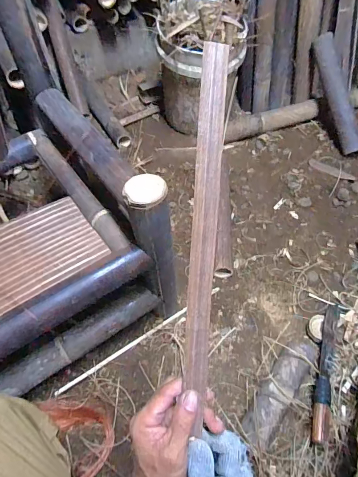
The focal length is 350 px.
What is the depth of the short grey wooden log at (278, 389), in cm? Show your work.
Endpoints: (310, 342), (251, 446)
Physical size ≈ 27.4 cm
Apparent size = √((310 - 251)² + (446 - 342)²) = 120 px
Depth = focal length · physical size / apparent size = 350 · 27.4 / 120 = 79.9 cm
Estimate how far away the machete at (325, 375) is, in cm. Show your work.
Endpoints: (331, 305), (317, 444)
Physical size ≈ 34.0 cm
Apparent size = √((331 - 317)² + (444 - 305)²) = 140 px
Depth = focal length · physical size / apparent size = 350 · 34.0 / 140 = 85.0 cm
